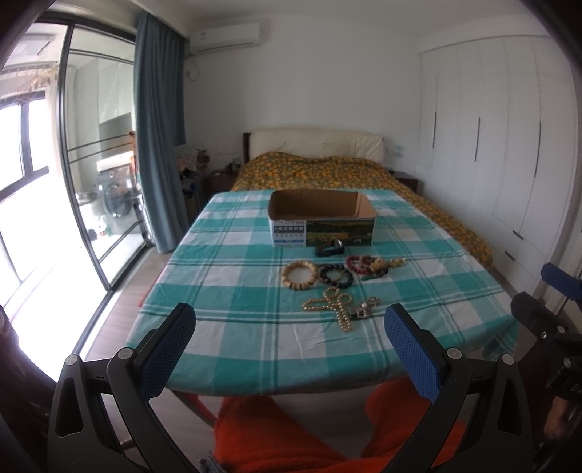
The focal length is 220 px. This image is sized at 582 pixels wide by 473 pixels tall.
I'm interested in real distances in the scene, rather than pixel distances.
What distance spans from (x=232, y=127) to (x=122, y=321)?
241.3cm

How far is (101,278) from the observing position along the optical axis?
4.288ft

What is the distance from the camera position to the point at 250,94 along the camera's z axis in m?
2.29

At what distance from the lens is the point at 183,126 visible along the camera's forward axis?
2383 mm

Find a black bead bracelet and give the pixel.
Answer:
[337,275]

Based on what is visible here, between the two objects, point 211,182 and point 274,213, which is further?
point 211,182

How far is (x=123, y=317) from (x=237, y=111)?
249.7 centimetres

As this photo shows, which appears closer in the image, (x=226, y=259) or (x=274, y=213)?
(x=226, y=259)

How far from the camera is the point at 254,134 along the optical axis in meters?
2.45

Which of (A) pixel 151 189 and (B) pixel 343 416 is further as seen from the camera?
(A) pixel 151 189

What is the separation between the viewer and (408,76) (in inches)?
84.90

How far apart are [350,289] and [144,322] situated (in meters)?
0.43

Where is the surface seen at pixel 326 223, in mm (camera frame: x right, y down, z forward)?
(94, -45, 562)

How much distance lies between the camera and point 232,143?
2.59 meters

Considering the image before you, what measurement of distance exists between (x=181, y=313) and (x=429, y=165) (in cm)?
326.9

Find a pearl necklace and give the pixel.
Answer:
(333, 304)

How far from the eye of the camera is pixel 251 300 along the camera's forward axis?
42.7cm

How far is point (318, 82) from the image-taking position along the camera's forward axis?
2254 millimetres

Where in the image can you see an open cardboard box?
[320,218]

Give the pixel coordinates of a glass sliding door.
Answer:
(91, 164)

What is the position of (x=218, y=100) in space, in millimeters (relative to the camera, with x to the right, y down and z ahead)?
(-876, -1740, 2300)

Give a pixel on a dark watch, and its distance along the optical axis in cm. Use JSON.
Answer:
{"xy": [330, 248], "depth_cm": 59.0}

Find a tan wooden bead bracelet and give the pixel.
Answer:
(300, 277)
